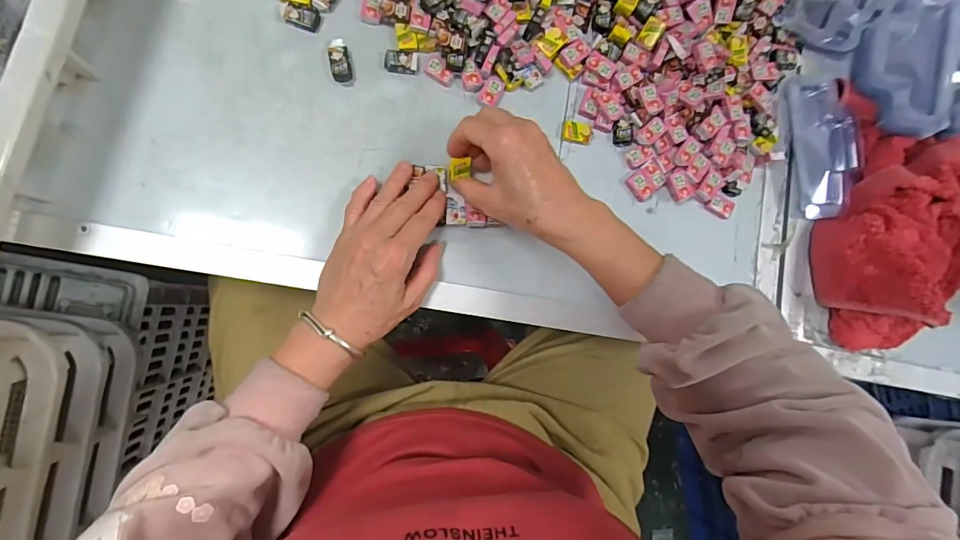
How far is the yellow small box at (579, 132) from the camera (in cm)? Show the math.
Opposite edges: (562, 128), (593, 134)
Physical size: about 2.9 cm
Size in the image = sqrt((593 - 562)^2 + (134 - 128)^2) = 32 px
Focal length: about 460 px
Distance = focal length * physical size / size in the image = 460 * 2.9 / 32 = 41.7 cm
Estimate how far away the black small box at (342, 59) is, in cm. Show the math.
Opposite edges: (335, 39), (345, 85)
Physical size: about 4.0 cm
Size in the image = sqrt((345 - 335)^2 + (85 - 39)^2) = 47 px
Distance = focal length * physical size / size in the image = 460 * 4.0 / 47 = 39.1 cm
